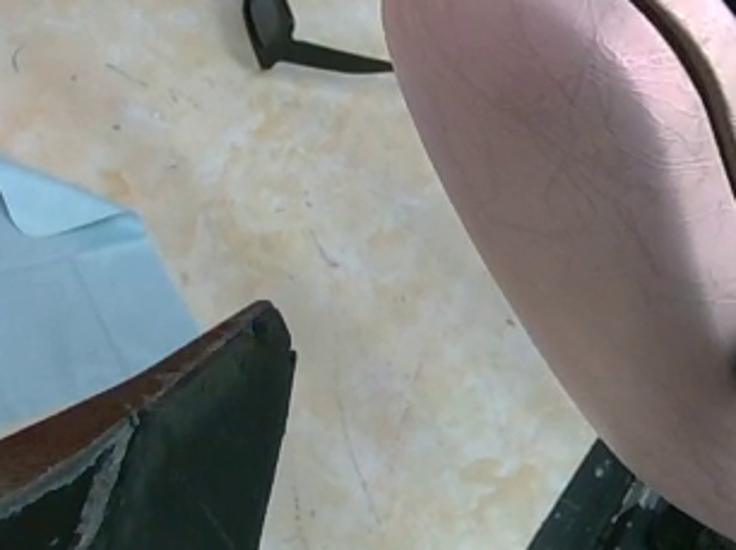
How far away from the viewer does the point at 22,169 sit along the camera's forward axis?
1.500ft

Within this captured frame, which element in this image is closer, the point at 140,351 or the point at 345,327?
the point at 140,351

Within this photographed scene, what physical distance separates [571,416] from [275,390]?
1.432ft

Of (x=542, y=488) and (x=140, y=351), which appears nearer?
(x=140, y=351)

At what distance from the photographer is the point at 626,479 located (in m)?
0.560

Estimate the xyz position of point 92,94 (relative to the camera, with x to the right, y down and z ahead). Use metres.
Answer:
(-0.142, -0.095, 0.514)

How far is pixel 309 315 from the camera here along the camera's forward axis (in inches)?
19.80

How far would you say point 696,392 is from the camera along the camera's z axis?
152 millimetres

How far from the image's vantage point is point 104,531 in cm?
9.2

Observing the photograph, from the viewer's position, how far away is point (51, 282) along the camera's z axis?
0.444m

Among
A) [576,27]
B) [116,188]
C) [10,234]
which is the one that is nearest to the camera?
[576,27]

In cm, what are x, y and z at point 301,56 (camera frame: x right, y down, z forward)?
(-3.9, -13.3, 57.5)

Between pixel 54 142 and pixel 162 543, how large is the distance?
41.4cm

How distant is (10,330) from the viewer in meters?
0.424

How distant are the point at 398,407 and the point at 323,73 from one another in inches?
9.26

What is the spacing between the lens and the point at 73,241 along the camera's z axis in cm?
46.0

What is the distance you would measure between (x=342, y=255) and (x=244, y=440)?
1.336ft

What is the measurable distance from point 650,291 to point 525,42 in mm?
44

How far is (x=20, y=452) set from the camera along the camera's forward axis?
0.096m

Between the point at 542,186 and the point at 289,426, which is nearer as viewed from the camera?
the point at 542,186

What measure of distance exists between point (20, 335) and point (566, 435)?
0.295 meters

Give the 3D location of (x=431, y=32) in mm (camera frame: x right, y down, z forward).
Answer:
(10, -39, 147)

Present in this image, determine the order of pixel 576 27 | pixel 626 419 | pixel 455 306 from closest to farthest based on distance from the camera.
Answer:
pixel 576 27, pixel 626 419, pixel 455 306
